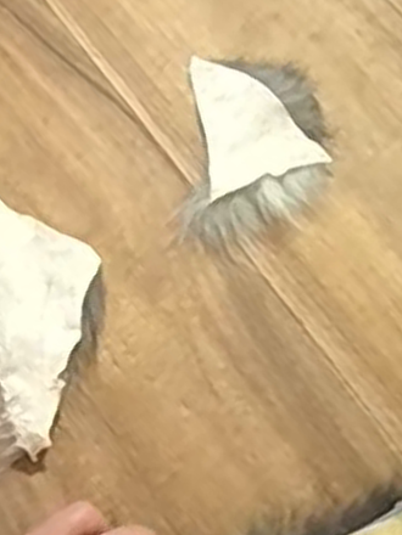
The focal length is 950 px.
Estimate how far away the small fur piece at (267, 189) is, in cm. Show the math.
Opposite edges: (223, 59), (223, 247)
Real size ≈ 10.7 cm
Size in pixels = 247 − 59 = 188 px
Distance from the camera = focal length × real size ÷ size in pixels = 950 × 10.7 ÷ 188 = 54.1 cm
